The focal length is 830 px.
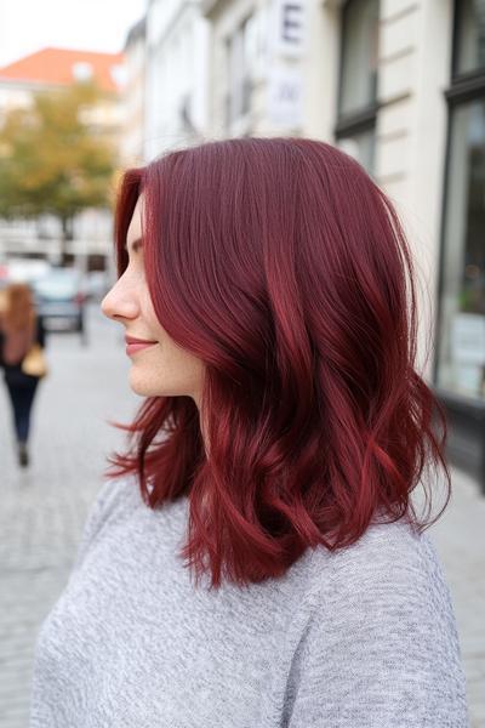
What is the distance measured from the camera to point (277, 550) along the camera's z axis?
40.8 inches

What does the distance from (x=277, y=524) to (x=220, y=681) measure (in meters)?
0.21

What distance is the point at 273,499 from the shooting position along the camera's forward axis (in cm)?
107

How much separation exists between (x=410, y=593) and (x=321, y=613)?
10 centimetres

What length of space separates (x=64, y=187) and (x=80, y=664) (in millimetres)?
43183

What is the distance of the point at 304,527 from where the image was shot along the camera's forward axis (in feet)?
3.30

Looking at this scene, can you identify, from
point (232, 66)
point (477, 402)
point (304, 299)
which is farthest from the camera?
point (232, 66)

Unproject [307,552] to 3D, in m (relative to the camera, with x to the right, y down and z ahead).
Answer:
(0.08, 0.23, 1.03)

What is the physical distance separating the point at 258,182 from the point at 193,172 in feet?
0.31

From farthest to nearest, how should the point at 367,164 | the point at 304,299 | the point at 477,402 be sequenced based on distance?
the point at 367,164, the point at 477,402, the point at 304,299

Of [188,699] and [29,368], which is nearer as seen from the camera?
[188,699]

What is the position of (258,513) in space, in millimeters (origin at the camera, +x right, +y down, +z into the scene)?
(21, 196, 1094)

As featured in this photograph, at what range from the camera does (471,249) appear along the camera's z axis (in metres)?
7.71

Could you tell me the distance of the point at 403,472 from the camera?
1117mm

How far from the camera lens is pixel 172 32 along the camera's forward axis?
27875mm

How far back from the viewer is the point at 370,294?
1.05m

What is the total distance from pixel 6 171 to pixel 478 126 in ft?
130

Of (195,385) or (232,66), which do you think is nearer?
(195,385)

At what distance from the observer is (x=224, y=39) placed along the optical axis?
17234 millimetres

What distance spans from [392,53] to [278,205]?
26.1 ft

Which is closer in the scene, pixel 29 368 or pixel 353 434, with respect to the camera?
pixel 353 434

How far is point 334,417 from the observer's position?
1049mm

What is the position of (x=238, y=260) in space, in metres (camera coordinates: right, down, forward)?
(-0.01, -0.13, 1.06)
